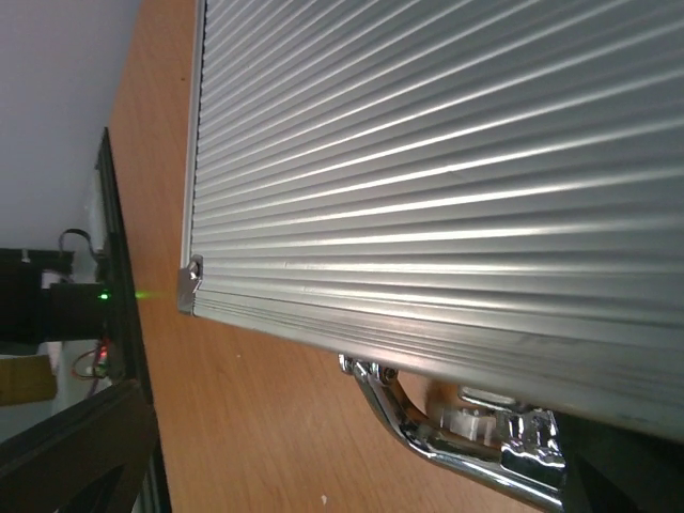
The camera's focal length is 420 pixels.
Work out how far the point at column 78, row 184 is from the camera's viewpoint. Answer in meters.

about 0.68 meters

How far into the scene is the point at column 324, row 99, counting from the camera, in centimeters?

about 10 centimeters

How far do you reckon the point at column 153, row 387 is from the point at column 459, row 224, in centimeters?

about 36 centimeters

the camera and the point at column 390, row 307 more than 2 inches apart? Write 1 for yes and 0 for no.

1

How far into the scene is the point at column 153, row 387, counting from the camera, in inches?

about 14 inches

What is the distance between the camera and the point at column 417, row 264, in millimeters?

about 74 millimeters

